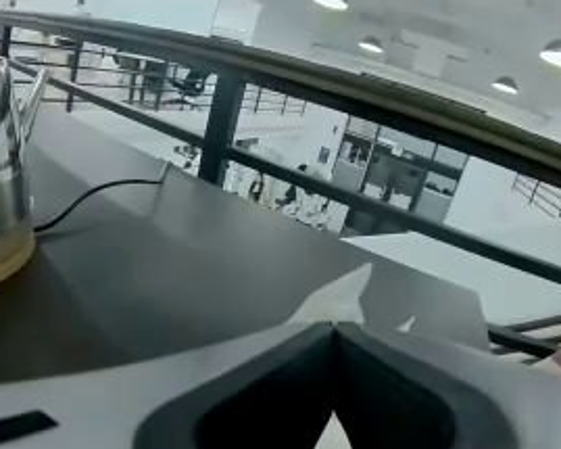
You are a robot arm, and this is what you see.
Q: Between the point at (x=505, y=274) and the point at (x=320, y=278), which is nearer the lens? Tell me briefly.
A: The point at (x=320, y=278) is nearer.
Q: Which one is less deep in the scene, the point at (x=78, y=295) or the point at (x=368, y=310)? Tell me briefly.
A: The point at (x=78, y=295) is nearer the lens.
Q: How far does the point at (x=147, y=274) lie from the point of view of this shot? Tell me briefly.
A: It's about 34.5 cm away.
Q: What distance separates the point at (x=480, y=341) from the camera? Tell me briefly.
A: Somewhere near 34.6 cm.
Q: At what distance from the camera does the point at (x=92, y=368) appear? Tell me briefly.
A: I'd say 23.1 cm.
